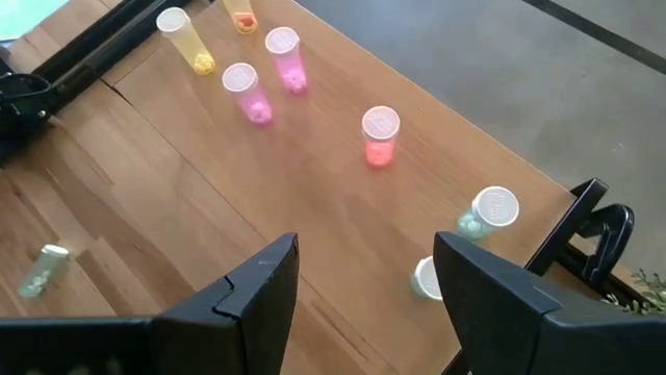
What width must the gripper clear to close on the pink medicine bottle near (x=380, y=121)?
0.9 inches
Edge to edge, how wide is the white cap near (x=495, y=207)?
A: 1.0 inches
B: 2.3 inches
A
